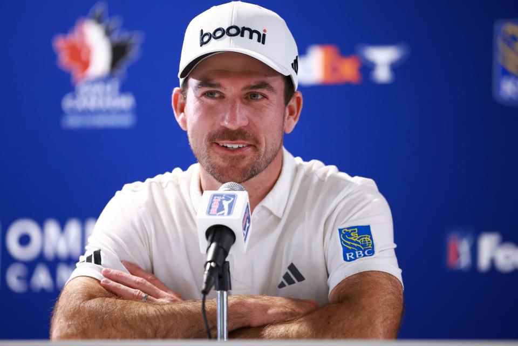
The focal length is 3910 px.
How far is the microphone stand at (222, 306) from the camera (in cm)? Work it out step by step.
Edge pixels: (223, 263), (222, 341)
Actual span parallel to the image plane ≈ 11.0 cm
Span in pixels = √((223 − 222)² + (341 − 263)²) = 78 px
Distance = focal length × actual span / span in pixels = 3910 × 11.0 / 78 = 551.4 cm
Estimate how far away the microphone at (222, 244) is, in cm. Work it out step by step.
Edge pixels: (204, 192), (212, 288)
Actual span parallel to the image plane ≈ 13.6 cm
Span in pixels = √((212 − 204)² + (288 − 192)²) = 96 px
Distance = focal length × actual span / span in pixels = 3910 × 13.6 / 96 = 553.9 cm
